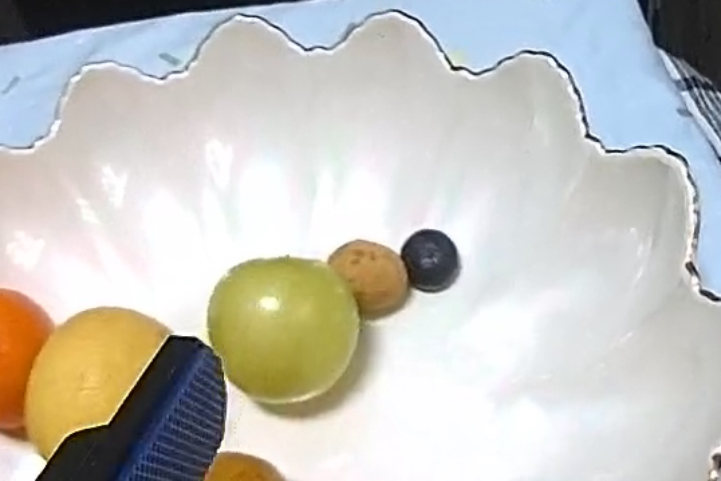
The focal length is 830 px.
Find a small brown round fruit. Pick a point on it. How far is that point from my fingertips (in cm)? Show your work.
Where the fingertips would meet: at (491, 349), depth ≈ 12.9 cm
Small brown round fruit: at (378, 278), depth ≈ 26.8 cm
Ahead = object depth - fingertip depth = 26.8 - 12.9 = 13.9 cm
Right of the fingertips ≈ -3.6 cm
Down from the fingertips ≈ 1.5 cm
Straight-line distance = sqrt(ahead^2 + right^2 + down^2) = sqrt(13.9^2 + (-3.6)^2 + 1.5^2) = 14.4 cm
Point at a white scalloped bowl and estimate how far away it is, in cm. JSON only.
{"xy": [535, 429], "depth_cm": 24.1}
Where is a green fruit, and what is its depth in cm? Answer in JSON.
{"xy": [282, 320], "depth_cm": 23.4}
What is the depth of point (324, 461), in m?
0.24
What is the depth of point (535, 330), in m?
0.26
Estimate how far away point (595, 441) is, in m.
0.23
